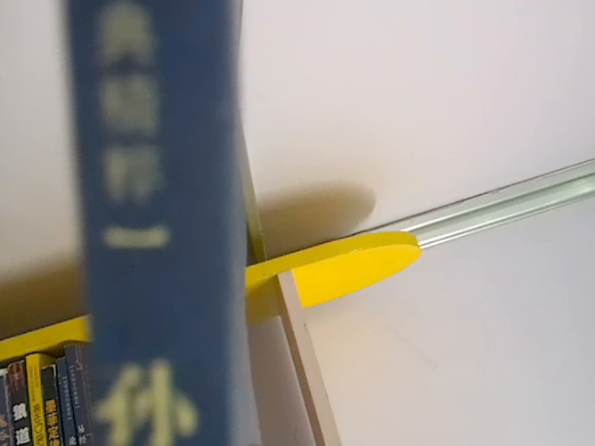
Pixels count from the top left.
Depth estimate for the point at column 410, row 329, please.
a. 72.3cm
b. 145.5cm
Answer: a. 72.3cm
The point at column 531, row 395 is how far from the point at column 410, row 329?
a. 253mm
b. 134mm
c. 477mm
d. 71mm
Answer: b. 134mm
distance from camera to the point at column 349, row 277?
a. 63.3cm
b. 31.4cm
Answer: a. 63.3cm
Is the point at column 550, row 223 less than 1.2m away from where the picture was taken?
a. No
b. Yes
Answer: b. Yes
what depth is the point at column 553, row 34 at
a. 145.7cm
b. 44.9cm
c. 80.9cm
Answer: b. 44.9cm
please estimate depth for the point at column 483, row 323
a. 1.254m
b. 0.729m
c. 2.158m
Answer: b. 0.729m
